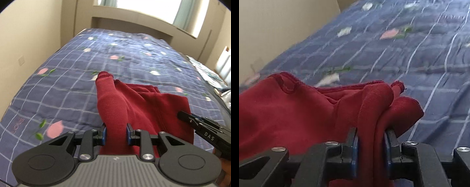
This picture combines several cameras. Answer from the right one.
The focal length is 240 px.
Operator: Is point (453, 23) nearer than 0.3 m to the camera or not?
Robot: No.
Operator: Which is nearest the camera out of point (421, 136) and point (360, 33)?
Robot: Point (421, 136).
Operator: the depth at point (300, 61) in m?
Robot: 0.579 m.
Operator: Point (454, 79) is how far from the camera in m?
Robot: 0.335 m.
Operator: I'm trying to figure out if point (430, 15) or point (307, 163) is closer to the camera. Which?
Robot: Point (307, 163).
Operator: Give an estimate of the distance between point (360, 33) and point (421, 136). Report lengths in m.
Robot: 0.422 m.
